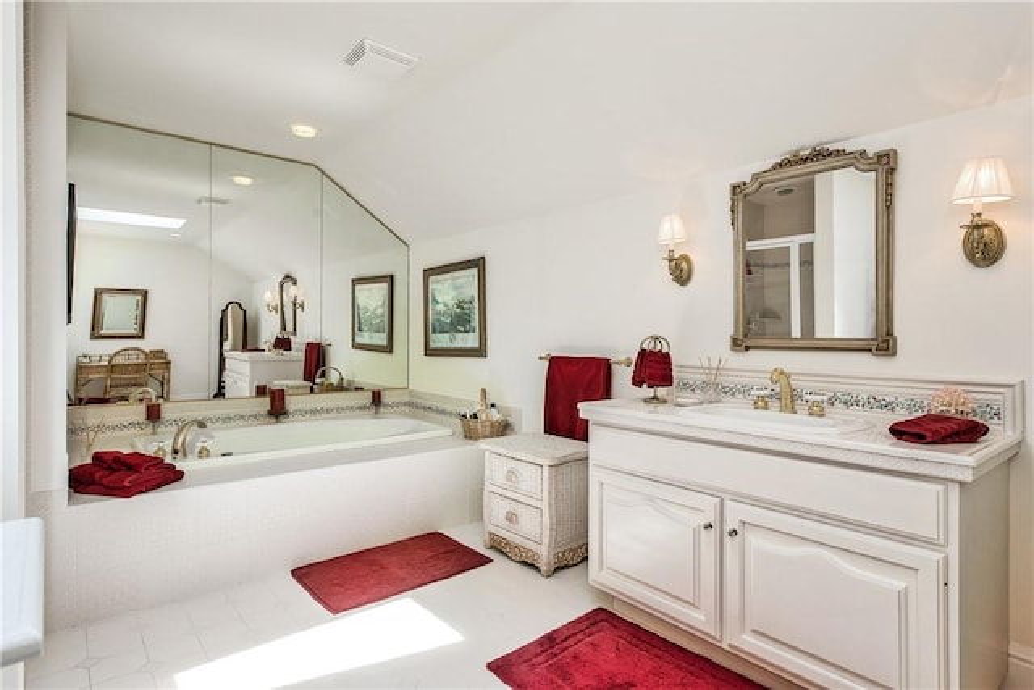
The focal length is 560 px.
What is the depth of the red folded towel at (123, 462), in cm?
244.5
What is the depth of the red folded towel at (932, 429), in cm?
157.3
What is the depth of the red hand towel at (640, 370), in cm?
250.6
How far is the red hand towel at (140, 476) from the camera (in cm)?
236.9
